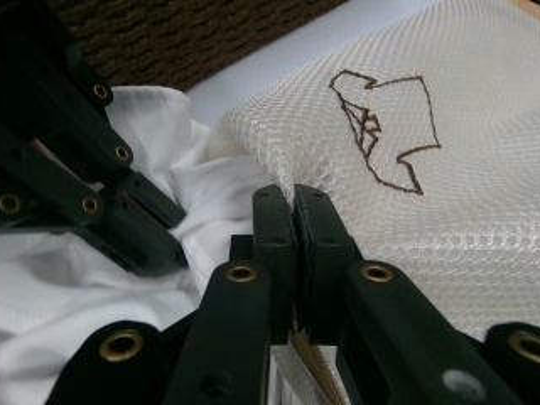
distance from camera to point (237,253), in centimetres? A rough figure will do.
Approximately 9 centimetres.

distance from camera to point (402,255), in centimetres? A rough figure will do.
Approximately 17 centimetres.

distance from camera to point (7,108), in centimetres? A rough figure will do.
Approximately 12 centimetres.

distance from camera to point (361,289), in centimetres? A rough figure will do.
Approximately 7 centimetres.

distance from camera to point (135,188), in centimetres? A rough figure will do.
Approximately 14 centimetres.

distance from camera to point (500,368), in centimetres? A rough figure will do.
Approximately 6 centimetres.

